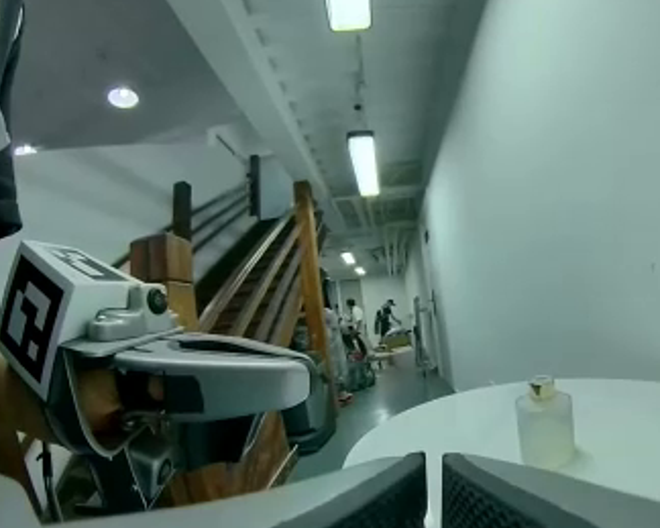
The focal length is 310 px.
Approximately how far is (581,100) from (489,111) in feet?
2.47

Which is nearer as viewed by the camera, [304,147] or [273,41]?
[273,41]

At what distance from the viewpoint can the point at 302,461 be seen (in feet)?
7.14

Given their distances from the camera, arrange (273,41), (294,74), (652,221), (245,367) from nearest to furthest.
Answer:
(245,367)
(652,221)
(273,41)
(294,74)

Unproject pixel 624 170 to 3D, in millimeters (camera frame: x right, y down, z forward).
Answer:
(607, -229, 456)

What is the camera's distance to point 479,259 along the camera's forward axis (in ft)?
5.40

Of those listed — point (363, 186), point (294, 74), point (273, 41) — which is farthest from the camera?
point (363, 186)

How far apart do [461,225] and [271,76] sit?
5.676 feet

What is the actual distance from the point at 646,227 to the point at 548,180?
1.470 ft

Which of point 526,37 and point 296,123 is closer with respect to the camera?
point 526,37

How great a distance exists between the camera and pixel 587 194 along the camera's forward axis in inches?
23.69

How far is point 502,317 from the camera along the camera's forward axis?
52.56 inches

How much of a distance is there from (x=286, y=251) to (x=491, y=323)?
1.74 meters

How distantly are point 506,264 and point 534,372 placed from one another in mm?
511

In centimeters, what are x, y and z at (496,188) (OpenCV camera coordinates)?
(75.6, -37.7, 129.1)

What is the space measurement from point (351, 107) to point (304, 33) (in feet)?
2.86

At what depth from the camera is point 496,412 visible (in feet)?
1.52

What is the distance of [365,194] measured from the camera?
147.24 inches

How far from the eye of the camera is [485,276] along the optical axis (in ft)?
5.07

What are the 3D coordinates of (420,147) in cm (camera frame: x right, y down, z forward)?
(94.8, -131.7, 326.0)

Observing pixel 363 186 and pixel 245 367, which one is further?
pixel 363 186

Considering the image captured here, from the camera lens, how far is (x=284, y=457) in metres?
1.99

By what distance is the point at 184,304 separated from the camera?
1.16 metres
